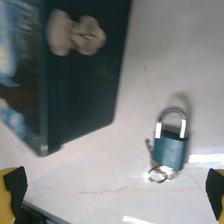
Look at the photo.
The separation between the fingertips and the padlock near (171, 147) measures six centimetres.
